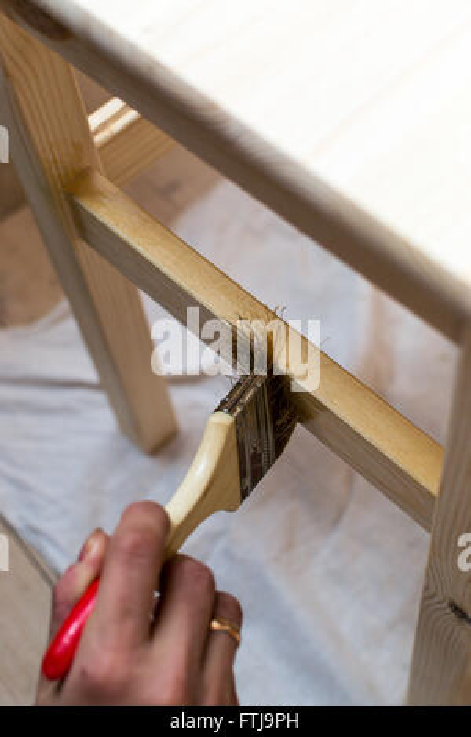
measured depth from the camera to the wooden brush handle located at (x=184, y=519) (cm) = 47
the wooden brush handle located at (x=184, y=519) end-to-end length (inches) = 5
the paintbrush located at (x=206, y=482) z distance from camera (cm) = 48
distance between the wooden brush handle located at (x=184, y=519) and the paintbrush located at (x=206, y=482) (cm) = 2
